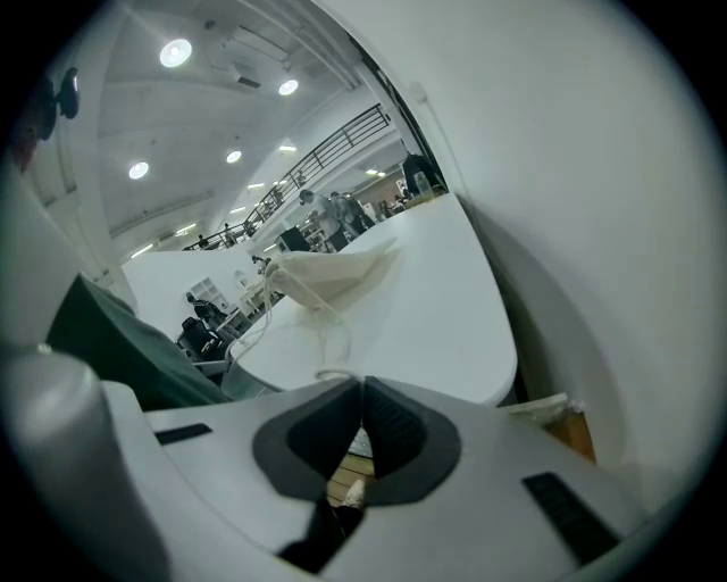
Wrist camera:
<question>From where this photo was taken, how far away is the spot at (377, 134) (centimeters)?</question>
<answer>About 424.4 cm from the camera.</answer>
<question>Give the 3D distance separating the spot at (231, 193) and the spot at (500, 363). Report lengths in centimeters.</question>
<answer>The distance is about 1023.5 cm.</answer>
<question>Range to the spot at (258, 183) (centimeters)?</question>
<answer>653.1 cm, roughly.</answer>
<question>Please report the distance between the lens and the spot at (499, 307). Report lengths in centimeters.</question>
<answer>Somewhere near 15.7 cm.</answer>
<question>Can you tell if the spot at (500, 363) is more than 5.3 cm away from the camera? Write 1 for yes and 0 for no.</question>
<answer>1</answer>
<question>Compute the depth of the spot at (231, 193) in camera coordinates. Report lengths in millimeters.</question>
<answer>It's 6382 mm away.</answer>
